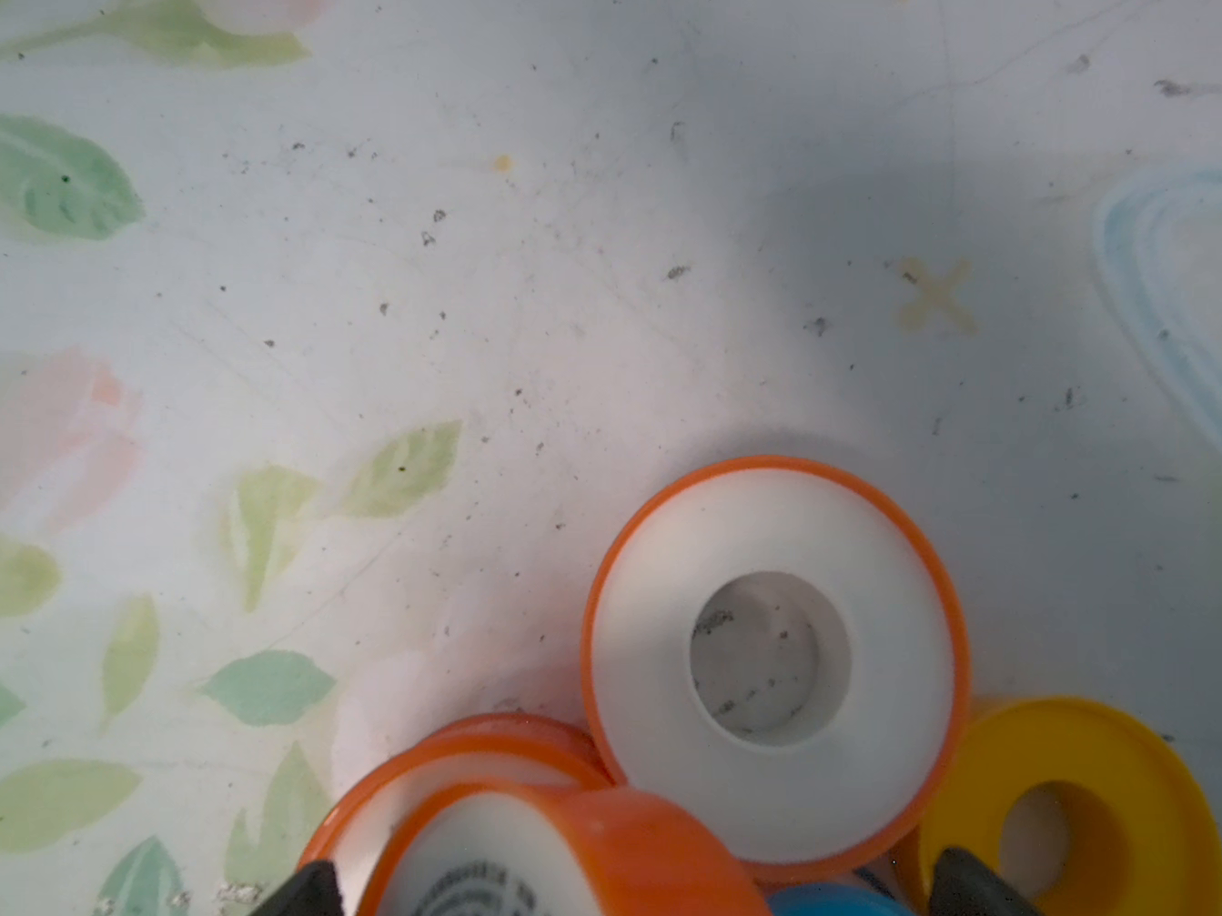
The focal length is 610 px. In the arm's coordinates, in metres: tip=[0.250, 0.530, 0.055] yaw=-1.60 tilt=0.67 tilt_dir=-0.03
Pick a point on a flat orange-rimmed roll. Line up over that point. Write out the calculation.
Flat orange-rimmed roll: at (774, 662)
Where the gripper would land: (622, 817)
Error right in the image ~ 0.035 m
Error up in the image ~ 0.032 m
Image right, in the arm's axes = (cos(yaw), sin(yaw)) = (cos(-1.60), sin(-1.60)) = (-0.029, -1.000)
Image up, in the arm's axes = (-sin(yaw), cos(yaw)) = (1.000, -0.029)
Move = error right * image right + error up * image up = 0.035 * (-0.029, -1.000) + 0.032 * (1.000, -0.029) = (0.031, -0.036) m
Goal = tip + move = (0.250, 0.530) + (0.031, -0.036) = (0.281, 0.494) m
Distance to move = sqrt(0.031**2 + (-0.036)**2) = 0.048 m
Lined up already (within 0.02 m)? 0.048 >= 0.02, so no
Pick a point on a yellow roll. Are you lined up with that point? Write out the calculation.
Yellow roll: at (1063, 842)
Where the gripper would land: (622, 817)
Error right in the image ~ 0.097 m
Error up in the image ~ -0.003 m
Image right, in the arm's axes = (cos(yaw), sin(yaw)) = (cos(-1.60), sin(-1.60)) = (-0.029, -1.000)
Image up, in the arm's axes = (-sin(yaw), cos(yaw)) = (1.000, -0.029)
Move = error right * image right + error up * image up = 0.097 * (-0.029, -1.000) + (-0.003) * (1.000, -0.029) = (-0.006, -0.097) m
Goal = tip + move = (0.250, 0.530) + (-0.006, -0.097) = (0.244, 0.433) m
Distance to move = sqrt((-0.006)**2 + (-0.097)**2) = 0.097 m
Lined up (within 0.02 m)? 0.097 >= 0.02, so no
